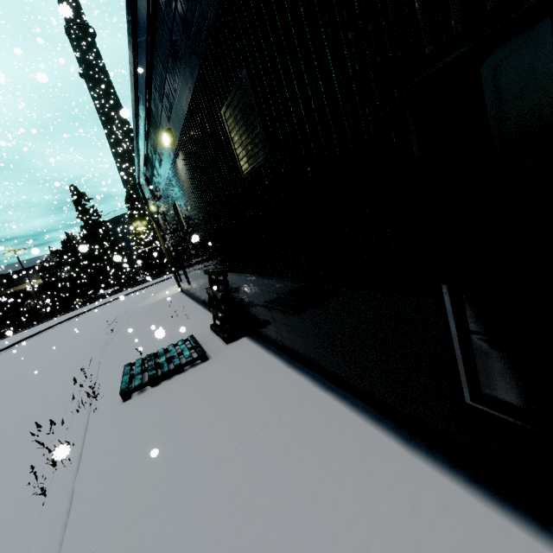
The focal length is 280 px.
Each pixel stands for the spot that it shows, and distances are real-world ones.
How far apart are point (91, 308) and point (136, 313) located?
16708 millimetres

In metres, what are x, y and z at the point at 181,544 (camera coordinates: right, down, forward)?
(-0.91, 2.57, 2.65)

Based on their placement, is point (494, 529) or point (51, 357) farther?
point (51, 357)

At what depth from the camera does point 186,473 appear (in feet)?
11.4

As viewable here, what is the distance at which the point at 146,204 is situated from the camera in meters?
18.3

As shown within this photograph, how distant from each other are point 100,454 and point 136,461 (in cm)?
92

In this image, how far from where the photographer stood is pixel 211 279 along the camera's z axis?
877cm

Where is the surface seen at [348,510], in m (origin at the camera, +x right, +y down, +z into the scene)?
(0.65, 2.09, 2.47)

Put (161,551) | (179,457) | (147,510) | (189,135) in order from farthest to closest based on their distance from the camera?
(189,135) → (179,457) → (147,510) → (161,551)

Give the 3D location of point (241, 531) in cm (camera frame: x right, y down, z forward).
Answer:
(-33, 239, 259)

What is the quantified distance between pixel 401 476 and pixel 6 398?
42.2ft

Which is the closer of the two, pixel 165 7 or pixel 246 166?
pixel 246 166

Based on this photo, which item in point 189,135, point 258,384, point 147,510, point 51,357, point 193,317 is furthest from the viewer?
point 51,357

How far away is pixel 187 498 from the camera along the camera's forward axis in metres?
3.13

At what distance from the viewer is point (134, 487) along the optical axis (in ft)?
11.6

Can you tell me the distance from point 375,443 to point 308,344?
1.76 metres

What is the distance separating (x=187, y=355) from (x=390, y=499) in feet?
17.7

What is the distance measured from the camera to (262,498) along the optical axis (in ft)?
9.33

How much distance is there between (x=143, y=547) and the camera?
2.74 metres

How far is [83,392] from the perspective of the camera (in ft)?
23.2

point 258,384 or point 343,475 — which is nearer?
point 343,475

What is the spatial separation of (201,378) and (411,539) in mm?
4567

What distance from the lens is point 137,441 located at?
444 cm
